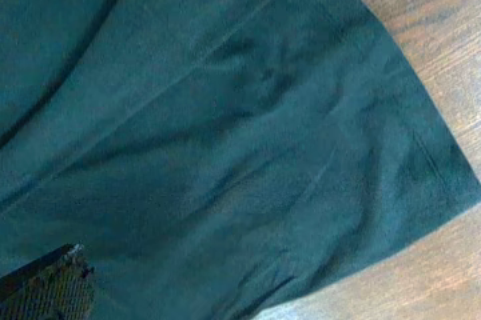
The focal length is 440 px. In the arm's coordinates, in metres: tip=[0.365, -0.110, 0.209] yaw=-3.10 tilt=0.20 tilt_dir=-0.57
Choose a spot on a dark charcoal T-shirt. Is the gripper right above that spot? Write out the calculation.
Dark charcoal T-shirt: pixel (173, 116)
Going straight down, the gripper lands at: (346, 66)
Offset right in the image ≈ -0.131 m
Offset up in the image ≈ -0.046 m
Image right, in the arm's axes = (cos(yaw), sin(yaw)) = (cos(-3.10), sin(-3.10)) = (-0.999, -0.042)
Image up, in the arm's axes = (-sin(yaw), cos(yaw)) = (0.042, -0.999)
Move = offset right · image right + offset up · image up = -0.131 · (-0.999, -0.042) + (-0.046) · (0.042, -0.999) = (0.129, 0.051) m
Target = tip + move = (0.365, -0.110) + (0.129, 0.051) = (0.494, -0.059) m
Distance to move = √(0.129² + 0.051²) = 0.139 m
Lined up (within 0.02 m)? 0.139 ≥ 0.02, so no
